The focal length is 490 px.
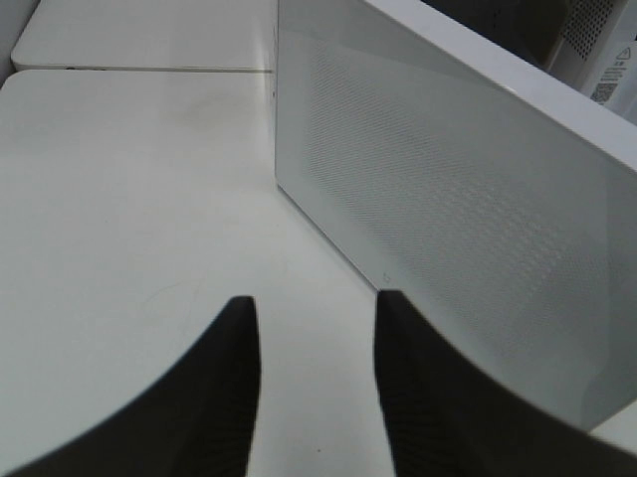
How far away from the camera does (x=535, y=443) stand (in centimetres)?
6.1

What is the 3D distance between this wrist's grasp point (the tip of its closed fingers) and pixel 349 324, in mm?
337

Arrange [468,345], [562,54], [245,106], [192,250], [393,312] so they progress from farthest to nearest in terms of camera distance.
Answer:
[245,106], [562,54], [192,250], [468,345], [393,312]

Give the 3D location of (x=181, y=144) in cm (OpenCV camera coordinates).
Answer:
(-16.4, -8.8, 60.0)

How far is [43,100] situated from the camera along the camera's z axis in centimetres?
63.8

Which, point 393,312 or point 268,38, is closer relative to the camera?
point 393,312

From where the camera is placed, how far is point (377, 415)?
39.6 cm

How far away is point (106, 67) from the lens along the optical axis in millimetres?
699

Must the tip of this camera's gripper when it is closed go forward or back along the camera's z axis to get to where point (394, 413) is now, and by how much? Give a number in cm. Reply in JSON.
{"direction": "back", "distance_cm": 1.8}

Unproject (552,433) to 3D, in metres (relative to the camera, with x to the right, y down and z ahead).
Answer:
(0.031, 0.028, 0.065)

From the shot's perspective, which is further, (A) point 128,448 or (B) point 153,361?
(B) point 153,361

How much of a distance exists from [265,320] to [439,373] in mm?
376

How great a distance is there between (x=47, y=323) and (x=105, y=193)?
0.524 ft

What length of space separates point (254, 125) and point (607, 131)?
0.460 m

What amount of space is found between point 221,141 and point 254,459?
1.221 feet

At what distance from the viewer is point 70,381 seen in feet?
1.304

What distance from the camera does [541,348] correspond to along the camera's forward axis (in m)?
0.316

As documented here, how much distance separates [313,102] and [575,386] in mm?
282

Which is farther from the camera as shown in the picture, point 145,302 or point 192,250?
point 192,250

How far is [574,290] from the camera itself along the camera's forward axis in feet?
0.904

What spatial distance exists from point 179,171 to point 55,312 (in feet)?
0.665

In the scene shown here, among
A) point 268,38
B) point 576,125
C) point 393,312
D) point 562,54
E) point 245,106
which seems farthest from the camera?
point 268,38

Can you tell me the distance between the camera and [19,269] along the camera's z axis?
18.30 inches

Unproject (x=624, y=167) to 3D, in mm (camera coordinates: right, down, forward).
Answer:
(139, -22, 224)

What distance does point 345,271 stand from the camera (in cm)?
48.9

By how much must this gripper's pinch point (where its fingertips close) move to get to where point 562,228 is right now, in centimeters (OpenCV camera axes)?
(13.2, -2.6, 14.4)

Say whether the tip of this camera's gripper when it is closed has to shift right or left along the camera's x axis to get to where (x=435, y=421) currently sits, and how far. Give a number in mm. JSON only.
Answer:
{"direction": "right", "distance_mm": 17}
